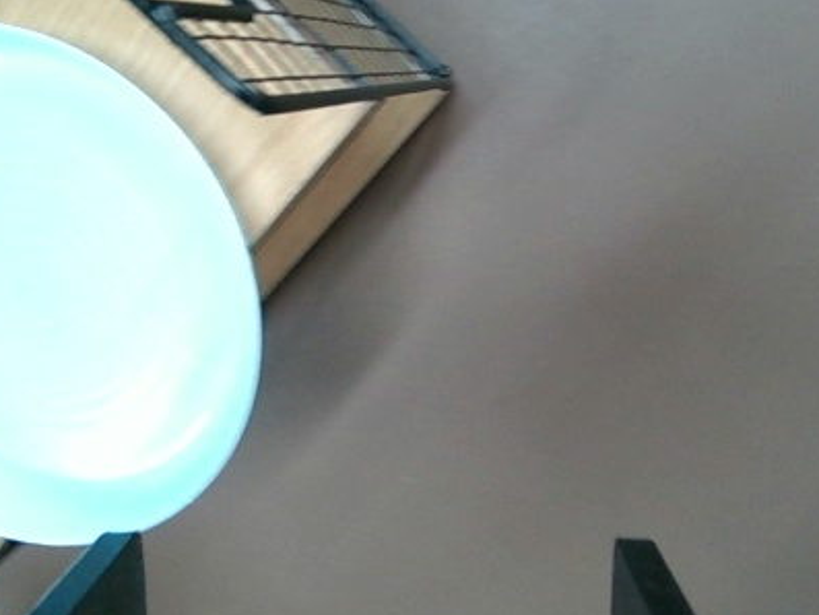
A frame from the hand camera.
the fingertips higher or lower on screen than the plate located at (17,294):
lower
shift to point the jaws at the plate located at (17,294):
145 mm to the left, then 33 mm up
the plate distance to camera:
297 mm
